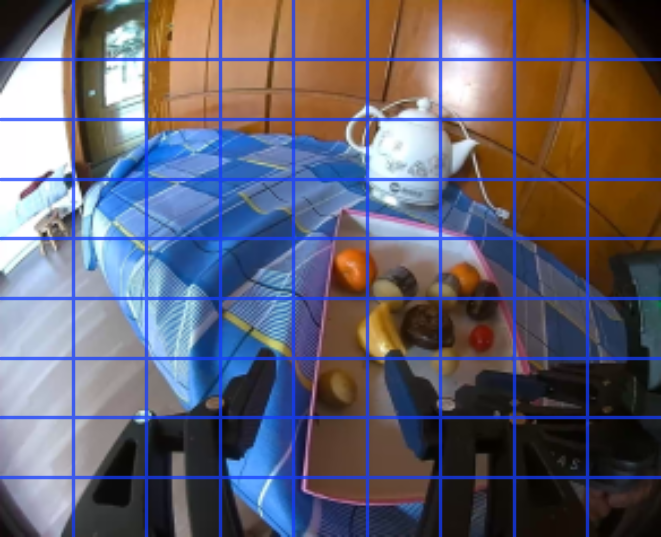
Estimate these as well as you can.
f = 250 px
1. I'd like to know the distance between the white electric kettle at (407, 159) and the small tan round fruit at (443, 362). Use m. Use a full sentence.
A string stretched from the white electric kettle at (407, 159) to the small tan round fruit at (443, 362) would measure 0.312 meters.
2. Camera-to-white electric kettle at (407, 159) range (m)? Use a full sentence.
The distance from the camera to the white electric kettle at (407, 159) is 0.350 meters.
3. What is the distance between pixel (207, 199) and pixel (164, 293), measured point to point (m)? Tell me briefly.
Between pixel (207, 199) and pixel (164, 293), the distance is 0.212 meters.
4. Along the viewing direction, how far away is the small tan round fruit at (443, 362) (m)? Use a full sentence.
From the lens, the small tan round fruit at (443, 362) is about 0.182 meters away.
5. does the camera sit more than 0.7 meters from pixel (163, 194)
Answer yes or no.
no
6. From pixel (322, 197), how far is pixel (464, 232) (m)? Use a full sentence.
Taking depth into account, pixel (322, 197) and pixel (464, 232) are 0.243 meters apart.
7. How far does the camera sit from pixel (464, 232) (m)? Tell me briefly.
In camera coordinates, pixel (464, 232) has a depth of 0.381 meters.
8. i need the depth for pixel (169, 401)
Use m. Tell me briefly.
The camera's distance to pixel (169, 401) comes out to 0.629 meters.
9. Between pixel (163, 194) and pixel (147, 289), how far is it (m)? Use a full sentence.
Taking depth into account, pixel (147, 289) and pixel (163, 194) are 0.251 meters apart.
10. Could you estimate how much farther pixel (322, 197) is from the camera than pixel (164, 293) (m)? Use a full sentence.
Taking pixel (164, 293) as the reference, pixel (322, 197) is farther away by 0.160 meters.
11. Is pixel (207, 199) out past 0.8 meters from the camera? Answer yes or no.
no
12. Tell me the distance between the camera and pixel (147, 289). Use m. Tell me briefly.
Pixel (147, 289) has a depth from the camera of 0.229 meters.
